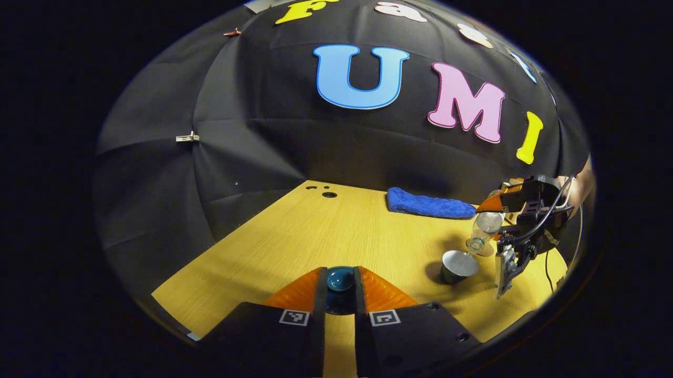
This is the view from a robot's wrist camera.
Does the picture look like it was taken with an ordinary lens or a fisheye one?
A fisheye lens, with dark corners

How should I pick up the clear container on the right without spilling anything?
Grip it gently around its sides and keep it upright as you lift.

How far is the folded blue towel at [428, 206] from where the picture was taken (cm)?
54.3

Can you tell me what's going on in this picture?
A gripper holds a small teal object over a wooden table with a blue cloth and a cup on it, while another gripper holds a clear container on the right, in front of a black backdrop with colorful letters.

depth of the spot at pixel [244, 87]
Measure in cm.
47.9

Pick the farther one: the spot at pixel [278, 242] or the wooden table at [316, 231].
wooden table at [316, 231]

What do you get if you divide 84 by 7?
84 divided by 7 is 12.

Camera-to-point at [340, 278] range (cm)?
12.0

